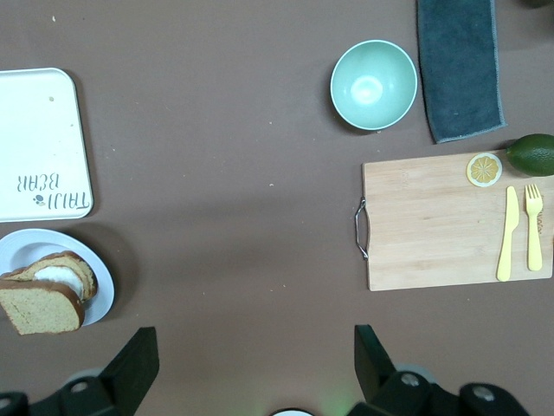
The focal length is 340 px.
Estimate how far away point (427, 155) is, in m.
0.58
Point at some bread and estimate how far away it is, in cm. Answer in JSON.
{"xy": [37, 307], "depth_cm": 57.4}
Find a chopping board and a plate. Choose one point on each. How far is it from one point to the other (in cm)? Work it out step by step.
Chopping board: at (435, 225), depth ≈ 59.5 cm
Plate: at (45, 185), depth ≈ 61.5 cm
Gap in the image plane ≈ 71.6 cm
Depth gap = 61.5 - 59.5 = 2.0 cm
Total distance = √(gap in the image plane² + depth gap²) = √(71.6² + 2.0²) = 71.6 cm
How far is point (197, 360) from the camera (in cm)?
67.3
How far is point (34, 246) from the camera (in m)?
0.62
